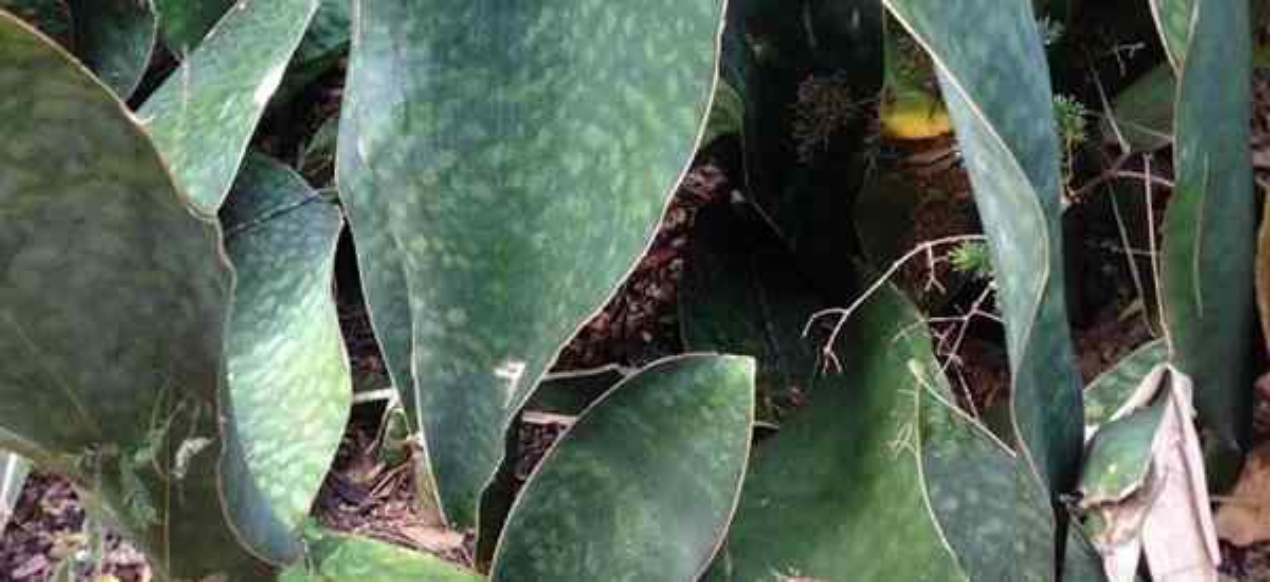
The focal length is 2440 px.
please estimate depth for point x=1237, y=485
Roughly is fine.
1.4 meters

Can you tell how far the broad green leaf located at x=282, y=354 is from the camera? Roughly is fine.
1.4 meters

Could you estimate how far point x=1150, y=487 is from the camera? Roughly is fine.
1.3 meters

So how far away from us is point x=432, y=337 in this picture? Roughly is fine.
1.3 meters

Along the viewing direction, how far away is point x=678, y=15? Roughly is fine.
1.2 meters

